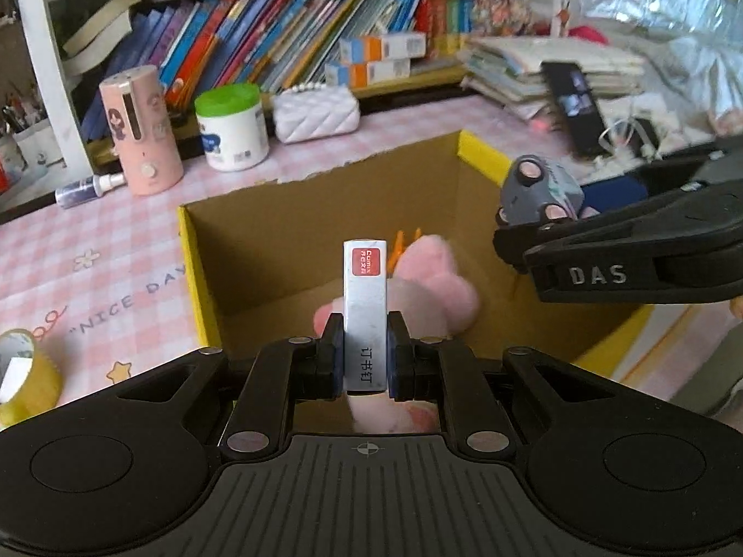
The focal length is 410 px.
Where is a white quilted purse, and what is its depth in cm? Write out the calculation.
Pixel: (316, 113)
Endpoints: (273, 118), (358, 104)
Size in pixels = sqrt((358 - 273)^2 + (118 - 104)^2) = 86 px
Physical size ≈ 12.6 cm
Depth = focal length * physical size / size in pixels = 410 * 12.6 / 86 = 60.1 cm
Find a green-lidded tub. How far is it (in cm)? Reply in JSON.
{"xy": [231, 128], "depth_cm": 50.0}
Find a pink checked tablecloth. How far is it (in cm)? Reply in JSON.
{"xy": [67, 261], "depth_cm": 39.9}
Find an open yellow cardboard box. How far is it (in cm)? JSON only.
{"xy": [198, 278], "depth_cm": 22.3}
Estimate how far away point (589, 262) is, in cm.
11.1
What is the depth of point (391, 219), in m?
0.358
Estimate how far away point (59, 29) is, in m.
0.436
